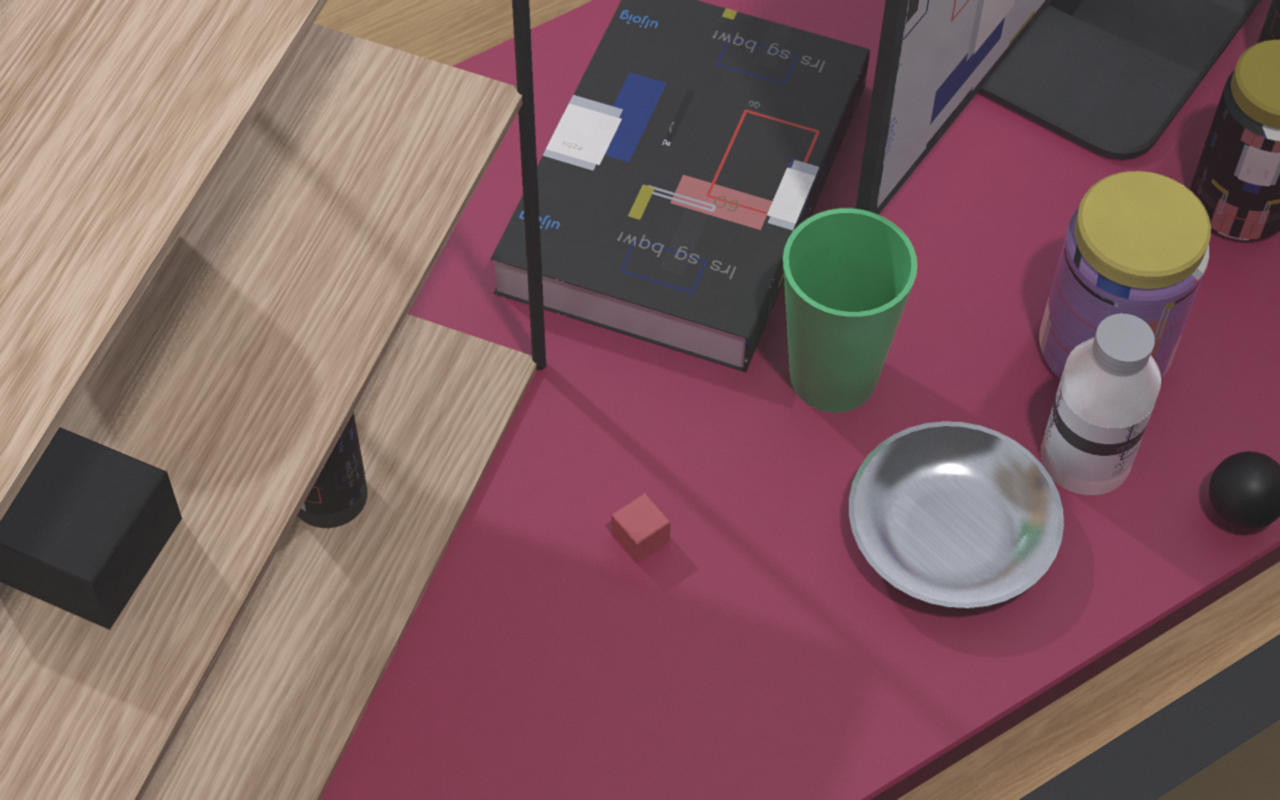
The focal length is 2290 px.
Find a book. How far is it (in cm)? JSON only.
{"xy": [685, 175], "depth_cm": 134.3}
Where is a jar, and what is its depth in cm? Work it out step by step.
Pixel: (1128, 264)
Edges: (1058, 262), (1194, 299)
Apparent size = √((1194 − 1058)² + (299 − 262)²) = 141 px
Actual size ≈ 7.5 cm
Distance from the camera = focal length × actual size ÷ apparent size = 2290 × 7.5 ÷ 141 = 121.8 cm
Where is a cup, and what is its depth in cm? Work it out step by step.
Pixel: (847, 280)
Edges: (786, 311), (902, 311)
Apparent size = 902 − 786 = 116 px
Actual size ≈ 6.2 cm
Distance from the camera = focal length × actual size ÷ apparent size = 2290 × 6.2 ÷ 116 = 122.4 cm
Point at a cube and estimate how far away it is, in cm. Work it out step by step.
Pixel: (640, 528)
Edges: (626, 506), (655, 550)
Apparent size = √((655 − 626)² + (550 − 506)²) = 53 px
Actual size ≈ 2.9 cm
Distance from the camera = focal length × actual size ÷ apparent size = 2290 × 2.9 ÷ 53 = 125.3 cm
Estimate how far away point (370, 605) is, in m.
1.220
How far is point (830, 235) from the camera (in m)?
1.247
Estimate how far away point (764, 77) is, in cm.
138.4
